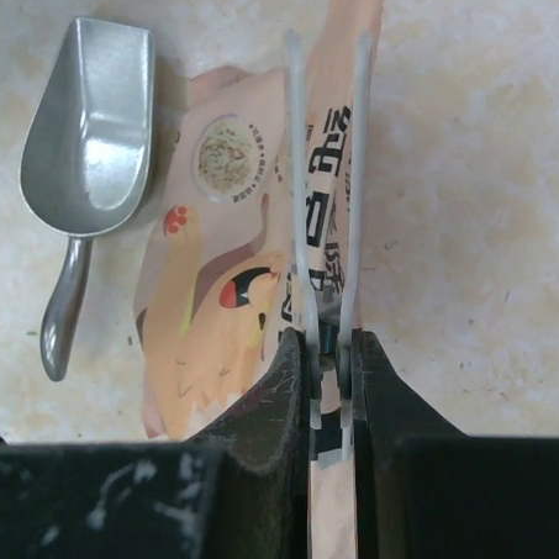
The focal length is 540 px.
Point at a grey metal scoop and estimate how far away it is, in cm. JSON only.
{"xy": [88, 144], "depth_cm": 36.0}
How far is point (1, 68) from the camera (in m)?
0.366
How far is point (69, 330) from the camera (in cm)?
33.7
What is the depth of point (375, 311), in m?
0.381
